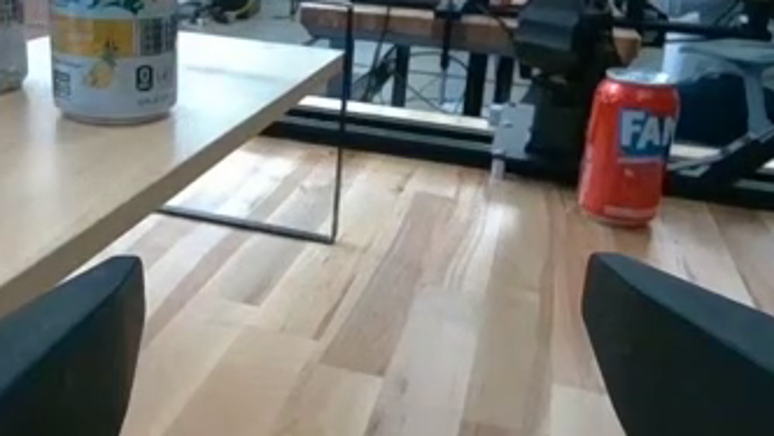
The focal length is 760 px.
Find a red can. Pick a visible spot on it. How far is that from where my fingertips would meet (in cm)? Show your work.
Where the fingertips would meet: at (374, 292), depth ≈ 11.0 cm
Red can: at (632, 120), depth ≈ 61.2 cm
Forward = object depth − fingertip depth = 61.2 − 11.0 = 50.2 cm
Right of the fingertips ≈ 25.7 cm
Down from the fingertips ≈ -5.1 cm
Distance = √(forward² + right² + down²) = √(50.2² + 25.7² + (-5.1)²) = 56.6 cm
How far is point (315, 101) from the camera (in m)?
0.858
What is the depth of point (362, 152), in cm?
78.1
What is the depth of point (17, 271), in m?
0.211
